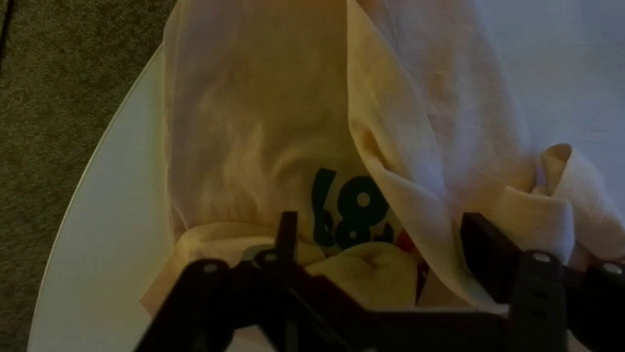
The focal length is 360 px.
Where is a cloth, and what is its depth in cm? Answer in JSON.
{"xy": [365, 106], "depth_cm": 16.8}
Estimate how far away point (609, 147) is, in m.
0.21
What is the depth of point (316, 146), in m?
0.22
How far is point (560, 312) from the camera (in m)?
0.09
